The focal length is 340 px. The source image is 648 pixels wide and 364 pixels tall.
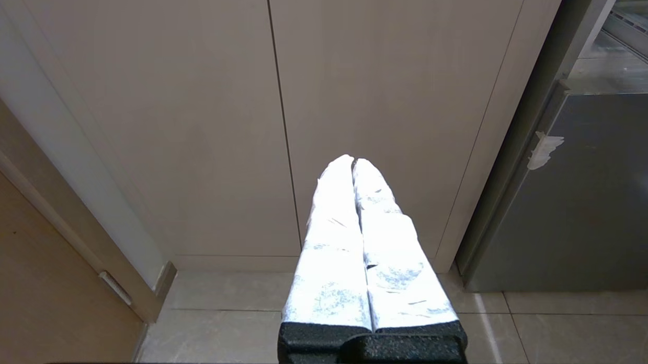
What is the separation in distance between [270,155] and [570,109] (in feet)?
2.137

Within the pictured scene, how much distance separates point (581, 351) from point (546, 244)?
0.392 m

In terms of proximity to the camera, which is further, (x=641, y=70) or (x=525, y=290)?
(x=525, y=290)

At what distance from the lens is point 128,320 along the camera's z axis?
1.003m

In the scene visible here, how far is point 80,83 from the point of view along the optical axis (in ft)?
2.374

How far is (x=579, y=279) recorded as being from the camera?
107.6 cm

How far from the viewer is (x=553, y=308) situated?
1116 mm

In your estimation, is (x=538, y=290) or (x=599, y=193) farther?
(x=538, y=290)

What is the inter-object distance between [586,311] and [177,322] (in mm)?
1356

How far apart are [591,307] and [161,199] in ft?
4.623

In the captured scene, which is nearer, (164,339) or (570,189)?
(570,189)

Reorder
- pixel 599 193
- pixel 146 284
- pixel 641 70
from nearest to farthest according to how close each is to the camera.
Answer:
pixel 641 70
pixel 599 193
pixel 146 284

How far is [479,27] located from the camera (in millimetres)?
646

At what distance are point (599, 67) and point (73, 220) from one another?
1.141 meters

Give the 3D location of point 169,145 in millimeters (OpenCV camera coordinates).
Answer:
(-386, -92, 849)

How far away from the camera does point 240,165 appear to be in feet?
2.941

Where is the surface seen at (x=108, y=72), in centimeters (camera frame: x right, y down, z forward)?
(-45.1, -22.9, 70.9)

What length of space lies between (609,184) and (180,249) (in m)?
1.238

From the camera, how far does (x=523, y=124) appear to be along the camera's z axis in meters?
0.766

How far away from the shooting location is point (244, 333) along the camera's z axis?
43.43 inches

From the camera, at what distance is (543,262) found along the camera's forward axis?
39.91 inches

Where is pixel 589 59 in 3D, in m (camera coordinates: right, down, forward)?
(0.512, -0.236, 0.659)

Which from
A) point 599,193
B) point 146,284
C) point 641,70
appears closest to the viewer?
point 641,70
